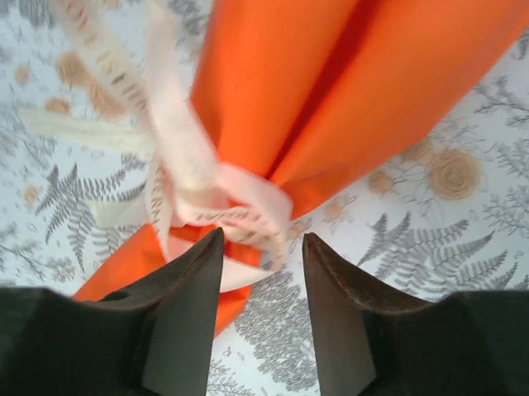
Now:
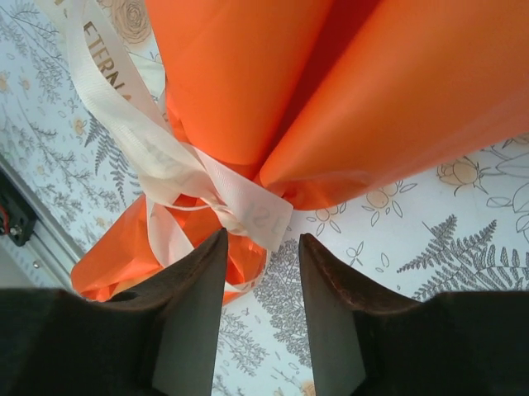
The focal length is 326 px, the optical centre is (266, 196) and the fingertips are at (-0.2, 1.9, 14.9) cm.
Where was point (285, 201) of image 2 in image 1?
[290, 202]
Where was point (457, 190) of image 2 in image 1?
[382, 195]
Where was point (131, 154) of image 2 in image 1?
[174, 165]
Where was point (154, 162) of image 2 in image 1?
[190, 174]
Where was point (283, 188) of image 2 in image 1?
[289, 191]
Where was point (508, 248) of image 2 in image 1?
[420, 229]
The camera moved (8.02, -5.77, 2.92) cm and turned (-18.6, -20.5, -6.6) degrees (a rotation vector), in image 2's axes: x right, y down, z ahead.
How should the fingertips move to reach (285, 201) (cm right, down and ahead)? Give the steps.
In image 1: (290, 202)
Lens distortion: small
Corrected for the turn = (290, 202) rotated by (18.6, 20.5, 6.6) degrees = (427, 98)
Shift in x = 427 - 285 = 142 px
Pixels from centre = 427 - 266 = 161 px
Depth = (focal length × move right - pixels from centre × move ahead) / shift = (326 × 8.02 - 161 × 2.92) / 142 = (2614.52 - 470.12) / 142 = 2144.4 / 142 = 15.1 cm
Right of the camera = (x - centre x) × depth / focal length = (285 - 266) × 15.1 / 326 = 0.9 cm
Down from the camera = (y - centre y) × depth / focal length = (201 - 196) × 15.1 / 326 = 0.2 cm
Offset = (right, down, depth) - fingertips = (0.9, 0.2, 15.1) - (-0.2, 1.9, 14.9) = (1.1, -1.7, 0.2) cm
Would closing now pinch that exact spot? maybe
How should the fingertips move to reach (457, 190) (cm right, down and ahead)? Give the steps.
In image 1: (382, 195)
Lens distortion: small
Corrected for the turn = (382, 195) rotated by (18.6, 20.5, 6.6) degrees = (560, 97)
Shift in x = 560 - 457 = 103 px
Pixels from centre = 560 - 266 = 294 px
Depth = (focal length × move right - pixels from centre × move ahead) / shift = (326 × 8.02 - 294 × 2.92) / 103 = (2614.52 - 858.48) / 103 = 1756.04 / 103 = 17.0 cm
Right of the camera = (x - centre x) × depth / focal length = (457 - 266) × 17.0 / 326 = 10.0 cm
Down from the camera = (y - centre y) × depth / focal length = (190 - 196) × 17.0 / 326 = -0.3 cm
Offset = (right, down, depth) - fingertips = (10.0, -0.3, 17.0) - (-0.2, 1.9, 14.9) = (10.2, -2.2, 2.1) cm
Would closing now pinch that exact spot? no
